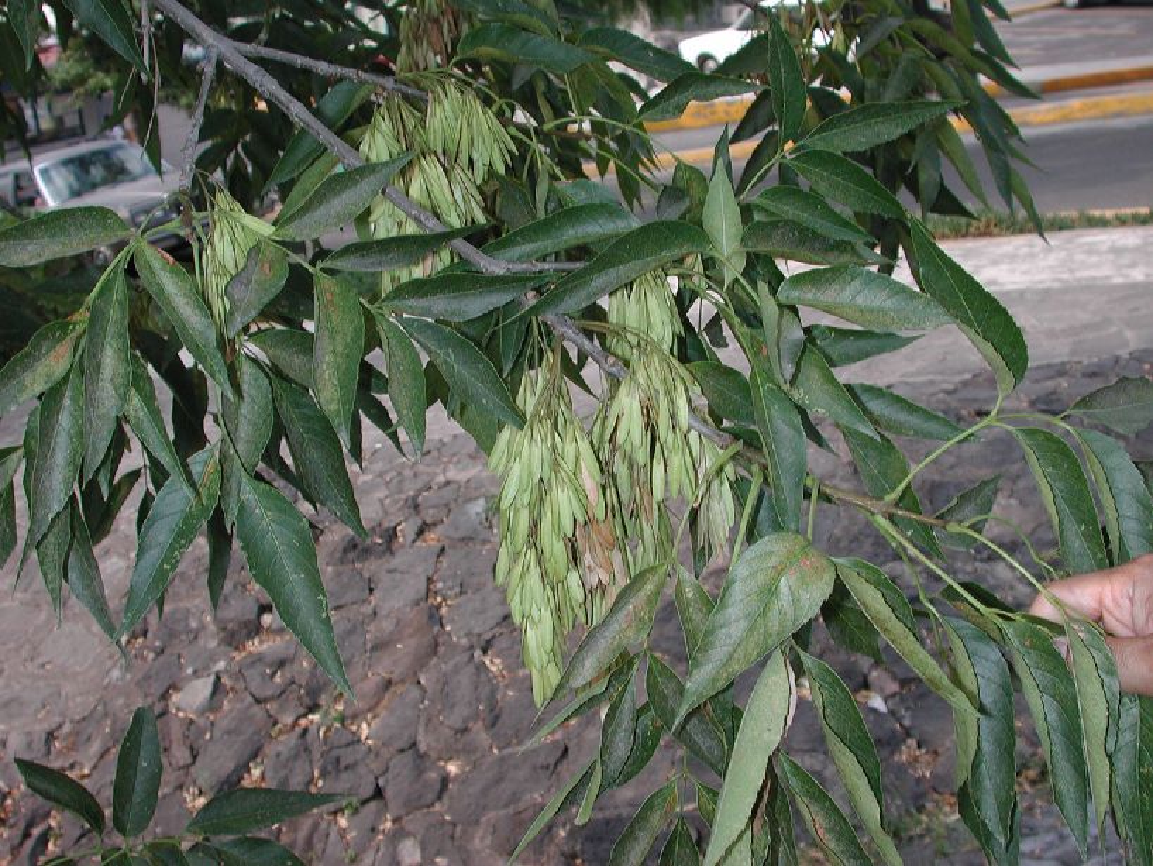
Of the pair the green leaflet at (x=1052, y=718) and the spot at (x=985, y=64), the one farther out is the spot at (x=985, y=64).
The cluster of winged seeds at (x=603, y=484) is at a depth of 688 millimeters.
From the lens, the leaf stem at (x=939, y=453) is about 647 millimeters away.
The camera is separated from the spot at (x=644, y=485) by 686 millimeters.
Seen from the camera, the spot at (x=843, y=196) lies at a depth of 710 millimeters.
